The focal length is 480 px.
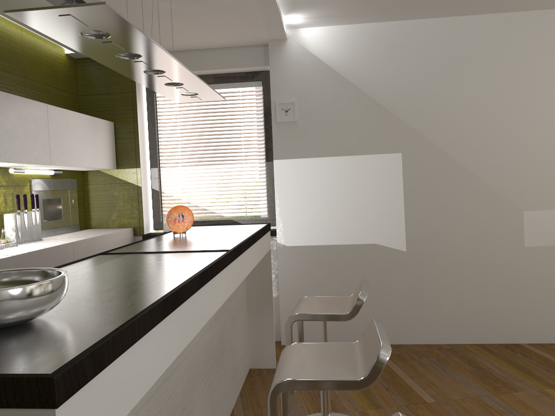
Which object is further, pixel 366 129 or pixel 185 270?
pixel 366 129

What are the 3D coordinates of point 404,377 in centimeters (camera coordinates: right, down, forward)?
(91, 122, 346)

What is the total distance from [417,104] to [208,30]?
5.96 ft

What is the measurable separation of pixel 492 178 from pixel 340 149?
129 cm

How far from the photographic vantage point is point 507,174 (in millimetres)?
3995

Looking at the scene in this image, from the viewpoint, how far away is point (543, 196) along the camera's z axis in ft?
13.0

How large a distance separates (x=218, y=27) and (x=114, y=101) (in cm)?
132

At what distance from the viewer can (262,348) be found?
374 centimetres

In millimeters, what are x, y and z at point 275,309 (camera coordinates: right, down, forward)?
(-22, 926, 4380)

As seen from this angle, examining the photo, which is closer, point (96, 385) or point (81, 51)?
point (96, 385)

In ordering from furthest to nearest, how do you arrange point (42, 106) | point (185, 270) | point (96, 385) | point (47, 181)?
point (47, 181), point (42, 106), point (185, 270), point (96, 385)

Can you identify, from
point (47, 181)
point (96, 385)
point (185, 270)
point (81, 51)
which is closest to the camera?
point (96, 385)

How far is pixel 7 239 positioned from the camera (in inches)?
126

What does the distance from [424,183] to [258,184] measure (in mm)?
1494

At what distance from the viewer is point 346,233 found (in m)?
4.16

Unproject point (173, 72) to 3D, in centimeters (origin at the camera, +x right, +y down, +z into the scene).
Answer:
(-50, -65, 229)

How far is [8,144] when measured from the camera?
9.67ft

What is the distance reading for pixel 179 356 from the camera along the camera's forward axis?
81.2 inches

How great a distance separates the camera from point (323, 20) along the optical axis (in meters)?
3.94

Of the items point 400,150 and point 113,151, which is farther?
point 113,151

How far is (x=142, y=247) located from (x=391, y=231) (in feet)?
7.60

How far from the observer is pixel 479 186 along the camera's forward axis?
402cm

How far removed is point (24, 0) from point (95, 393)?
3.00m
